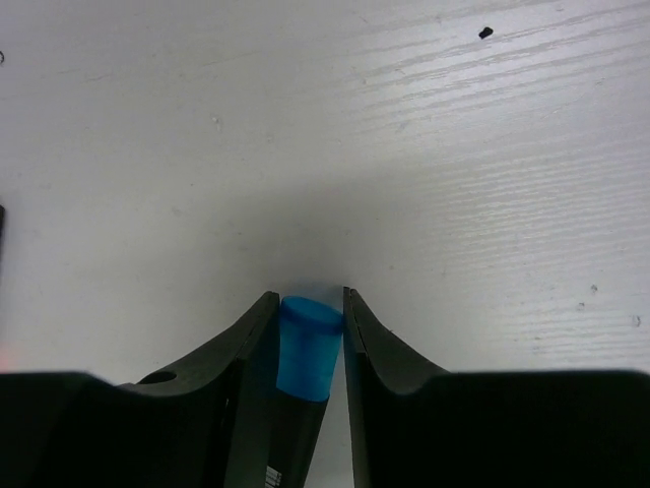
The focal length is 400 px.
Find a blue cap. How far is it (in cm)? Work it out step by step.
Location: (310, 324)
Endpoints: (304, 399), (313, 301)
Size in pixels = sqrt((313 - 304)^2 + (399 - 301)^2) = 98 px
Actual size: about 3.6 cm
Distance = focal length * actual size / size in pixels = 400 * 3.6 / 98 = 14.7 cm
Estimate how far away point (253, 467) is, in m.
0.088
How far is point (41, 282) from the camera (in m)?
0.174
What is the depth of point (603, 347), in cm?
14.2
